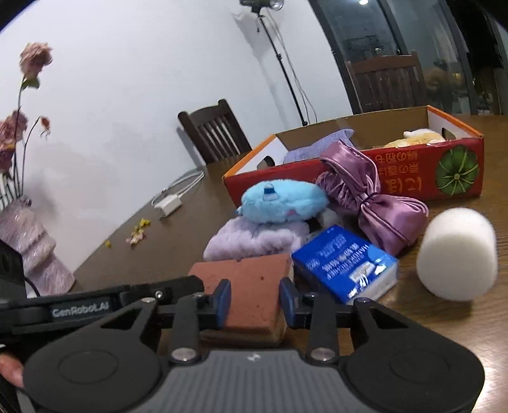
Prompt: For the white foam cylinder and the purple satin cloth, which is farther from the camera?
Response: The purple satin cloth.

Prompt: The light blue plush toy — how long is it?
Response: 8.2 cm.

Prompt: The light blue plush toy — how wide is it in reality?
Response: 3.9 cm.

